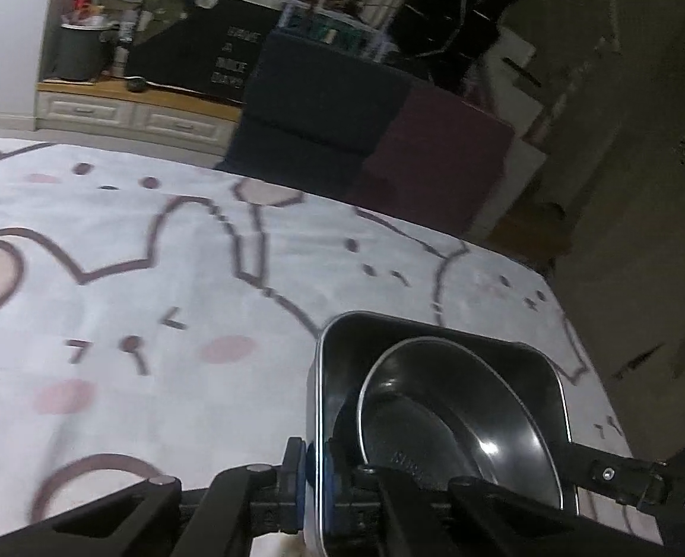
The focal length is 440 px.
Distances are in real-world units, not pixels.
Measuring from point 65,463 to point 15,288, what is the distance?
6.76 inches

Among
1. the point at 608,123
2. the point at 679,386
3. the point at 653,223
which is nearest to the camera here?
the point at 679,386

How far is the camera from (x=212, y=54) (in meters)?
1.78

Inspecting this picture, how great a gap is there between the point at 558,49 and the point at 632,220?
120.3 centimetres

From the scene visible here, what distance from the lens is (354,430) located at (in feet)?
0.49

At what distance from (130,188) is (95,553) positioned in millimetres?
485

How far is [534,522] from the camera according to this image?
0.07 meters

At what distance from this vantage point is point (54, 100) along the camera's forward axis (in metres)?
1.64

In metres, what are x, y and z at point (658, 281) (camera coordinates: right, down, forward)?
(1.885, -0.063, 2.166)

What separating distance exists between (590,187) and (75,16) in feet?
10.64

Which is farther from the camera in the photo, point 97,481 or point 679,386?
point 679,386

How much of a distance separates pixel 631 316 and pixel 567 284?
1.980ft

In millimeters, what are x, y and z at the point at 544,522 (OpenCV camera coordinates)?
(41, 46, 72)

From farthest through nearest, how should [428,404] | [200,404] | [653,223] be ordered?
[653,223] > [200,404] > [428,404]

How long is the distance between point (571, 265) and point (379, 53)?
77.96 inches

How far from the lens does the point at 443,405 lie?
0.19 meters

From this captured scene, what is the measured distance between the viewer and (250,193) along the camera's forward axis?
0.55m

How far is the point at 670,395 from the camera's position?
192.5cm

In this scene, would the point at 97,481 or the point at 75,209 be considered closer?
the point at 97,481

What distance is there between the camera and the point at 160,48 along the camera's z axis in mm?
1710

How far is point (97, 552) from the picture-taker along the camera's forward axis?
54 mm

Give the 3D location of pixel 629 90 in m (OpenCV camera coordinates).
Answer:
(1.919, -1.341, 2.341)
